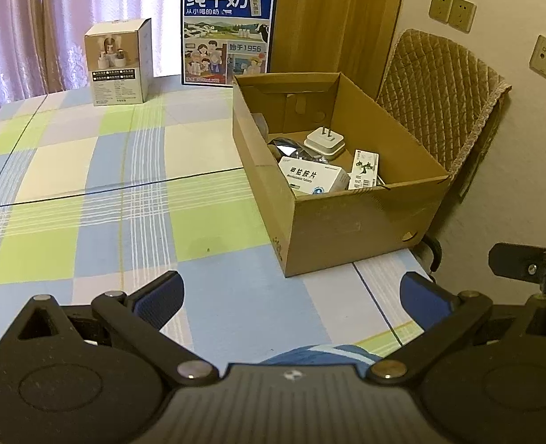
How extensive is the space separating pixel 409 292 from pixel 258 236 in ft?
1.103

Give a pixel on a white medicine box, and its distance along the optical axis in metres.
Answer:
(312, 176), 0.420 metres

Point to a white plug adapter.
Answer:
(324,141)

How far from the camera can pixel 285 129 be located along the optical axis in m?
0.633

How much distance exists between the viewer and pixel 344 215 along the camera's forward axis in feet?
1.149

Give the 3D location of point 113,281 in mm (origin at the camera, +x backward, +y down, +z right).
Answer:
(-378, 77, -199)

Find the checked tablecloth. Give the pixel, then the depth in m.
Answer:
(90, 195), 0.478 m

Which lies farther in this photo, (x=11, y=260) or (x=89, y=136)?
(x=89, y=136)

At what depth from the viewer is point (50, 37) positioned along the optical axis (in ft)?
3.712

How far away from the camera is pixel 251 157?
1.548 ft

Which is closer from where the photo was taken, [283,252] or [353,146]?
[283,252]

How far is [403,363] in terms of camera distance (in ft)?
0.205

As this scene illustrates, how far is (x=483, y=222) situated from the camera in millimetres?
798

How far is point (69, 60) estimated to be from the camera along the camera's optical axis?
1260 millimetres

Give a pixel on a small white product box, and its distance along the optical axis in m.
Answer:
[118, 62], 0.609 m

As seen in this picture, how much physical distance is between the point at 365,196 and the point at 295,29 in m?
0.720

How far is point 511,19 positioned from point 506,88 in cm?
18.8

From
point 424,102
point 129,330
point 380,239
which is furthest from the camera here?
point 424,102

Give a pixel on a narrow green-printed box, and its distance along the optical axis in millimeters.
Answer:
[364, 170], 475 millimeters

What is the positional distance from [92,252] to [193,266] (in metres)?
0.146

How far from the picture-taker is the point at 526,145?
24.06 inches

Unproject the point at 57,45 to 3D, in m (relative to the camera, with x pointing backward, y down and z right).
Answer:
(-1.175, -0.810, -1.060)

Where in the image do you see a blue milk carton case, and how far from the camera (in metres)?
(228, 31), 0.668 metres
